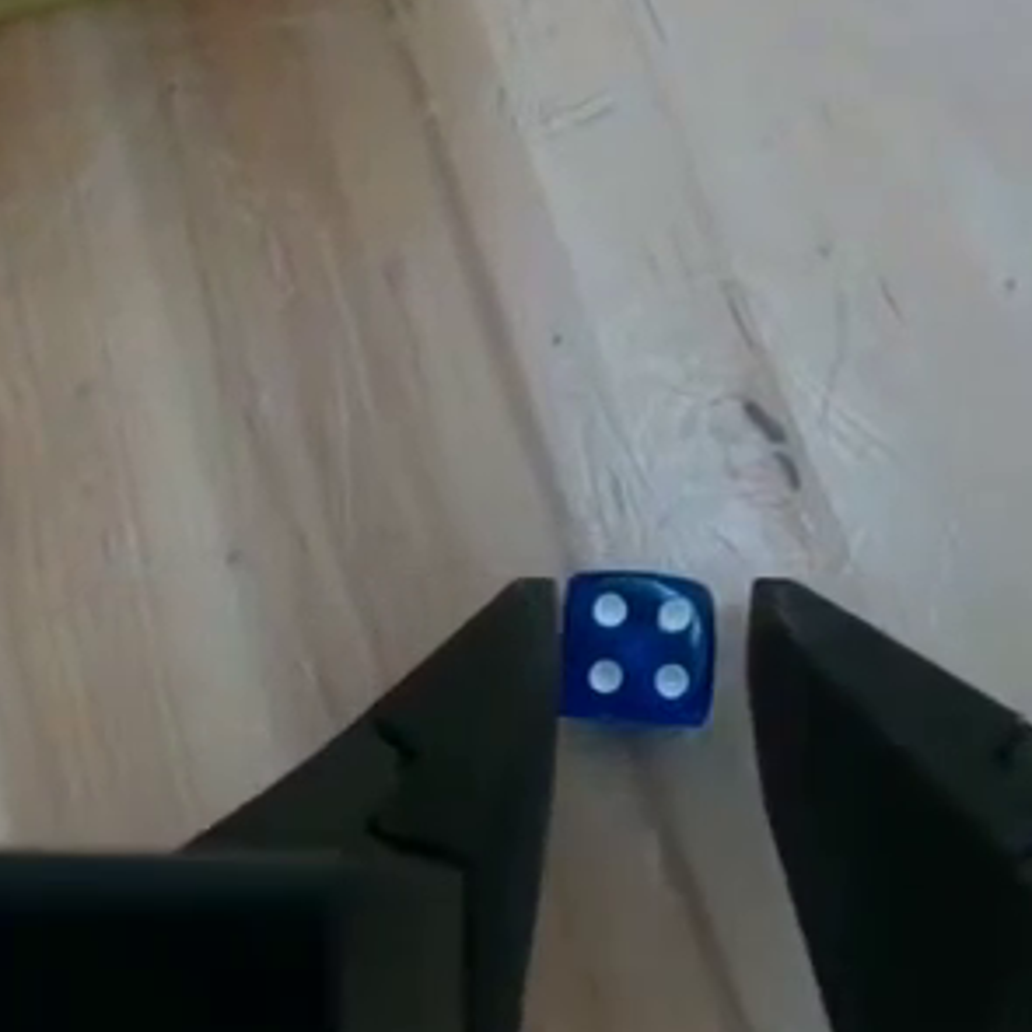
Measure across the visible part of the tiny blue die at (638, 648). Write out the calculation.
True span ~ 1.4 cm
Endpoints: (636, 722), (642, 575)
Span in the image = sqrt((642 - 636)**2 + (722 - 575)**2) = 147 px
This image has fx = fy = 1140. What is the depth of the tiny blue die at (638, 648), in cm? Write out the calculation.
Distance = focal length * true span / span in the image = 1140 * 1.4 / 147 = 10.9 cm
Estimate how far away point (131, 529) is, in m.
0.118
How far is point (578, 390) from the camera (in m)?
0.123
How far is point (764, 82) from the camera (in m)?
0.133
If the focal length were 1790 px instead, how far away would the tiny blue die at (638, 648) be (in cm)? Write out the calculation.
Distance = focal length * true span / span in the image = 1790 * 1.4 / 147 = 17.0 cm
